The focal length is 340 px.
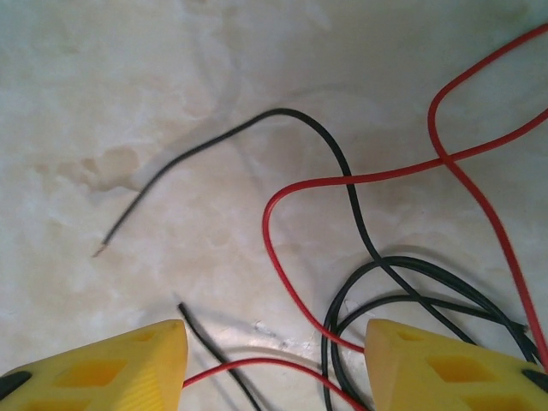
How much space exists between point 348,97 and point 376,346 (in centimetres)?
12.2

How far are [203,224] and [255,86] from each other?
81 millimetres

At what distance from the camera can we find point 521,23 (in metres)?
0.147

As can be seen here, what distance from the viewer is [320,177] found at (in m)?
0.173

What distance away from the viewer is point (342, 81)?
167 mm

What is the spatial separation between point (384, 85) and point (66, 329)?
9.56 inches

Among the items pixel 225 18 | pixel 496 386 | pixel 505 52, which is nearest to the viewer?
pixel 496 386

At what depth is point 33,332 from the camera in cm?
22.6

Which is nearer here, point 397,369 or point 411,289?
point 397,369

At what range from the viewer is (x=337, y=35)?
6.53 inches

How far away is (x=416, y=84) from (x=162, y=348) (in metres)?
0.155

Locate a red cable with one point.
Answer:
(288, 288)

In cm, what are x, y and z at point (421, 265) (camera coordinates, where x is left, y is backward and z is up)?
(-7.2, -16.3, -2.8)

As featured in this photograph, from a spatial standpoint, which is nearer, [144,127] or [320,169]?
[320,169]

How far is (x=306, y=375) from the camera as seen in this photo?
0.602ft

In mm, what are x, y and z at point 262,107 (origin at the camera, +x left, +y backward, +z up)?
(6, -178, 54)

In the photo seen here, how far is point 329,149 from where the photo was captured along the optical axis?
0.562ft

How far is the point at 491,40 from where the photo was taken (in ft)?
0.494
